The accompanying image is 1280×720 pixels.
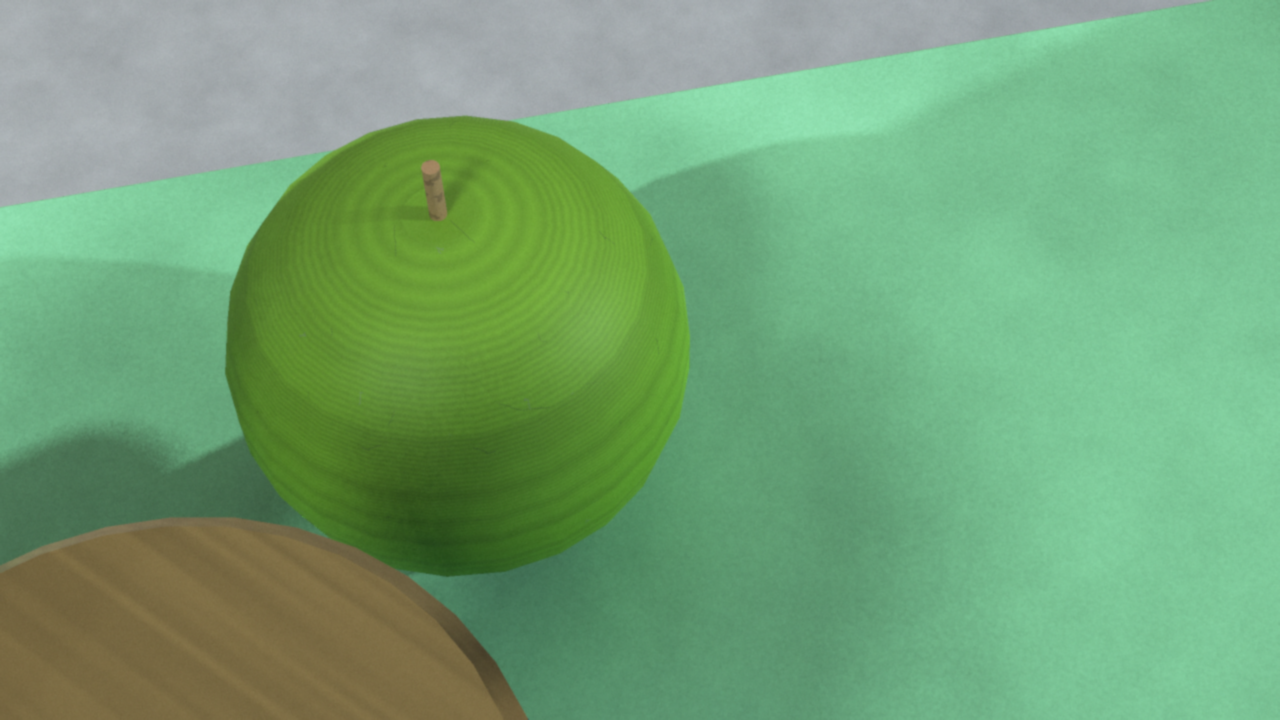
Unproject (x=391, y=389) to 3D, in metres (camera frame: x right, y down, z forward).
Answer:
(-0.034, 0.004, 0.253)

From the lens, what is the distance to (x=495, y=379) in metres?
0.253

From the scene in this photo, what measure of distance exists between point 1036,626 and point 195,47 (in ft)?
4.479

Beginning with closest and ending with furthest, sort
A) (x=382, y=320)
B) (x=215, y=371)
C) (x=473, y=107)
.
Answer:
1. (x=382, y=320)
2. (x=215, y=371)
3. (x=473, y=107)

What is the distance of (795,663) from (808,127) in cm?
11.0

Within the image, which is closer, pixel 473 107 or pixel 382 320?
pixel 382 320

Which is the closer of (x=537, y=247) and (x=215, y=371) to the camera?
(x=537, y=247)

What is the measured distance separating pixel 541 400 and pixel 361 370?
25 millimetres

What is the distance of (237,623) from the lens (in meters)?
0.155

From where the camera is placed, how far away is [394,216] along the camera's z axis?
260 millimetres

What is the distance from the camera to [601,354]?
10.22 inches

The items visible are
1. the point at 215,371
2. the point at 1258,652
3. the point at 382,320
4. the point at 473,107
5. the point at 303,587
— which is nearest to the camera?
the point at 303,587

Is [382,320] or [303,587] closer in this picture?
[303,587]

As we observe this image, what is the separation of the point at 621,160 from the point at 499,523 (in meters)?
0.106

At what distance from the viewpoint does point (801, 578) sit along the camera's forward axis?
0.984 ft

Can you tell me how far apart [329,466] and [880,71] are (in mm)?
152

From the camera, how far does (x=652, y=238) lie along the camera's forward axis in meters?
0.276

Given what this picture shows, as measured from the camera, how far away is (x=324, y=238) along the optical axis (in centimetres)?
26.1

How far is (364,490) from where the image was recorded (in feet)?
0.852

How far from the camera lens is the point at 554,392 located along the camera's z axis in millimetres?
256

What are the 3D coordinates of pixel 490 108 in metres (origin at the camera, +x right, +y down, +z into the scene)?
(-0.121, -0.204, 1.512)

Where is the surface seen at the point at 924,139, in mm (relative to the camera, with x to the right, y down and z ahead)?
(53, -41, 351)
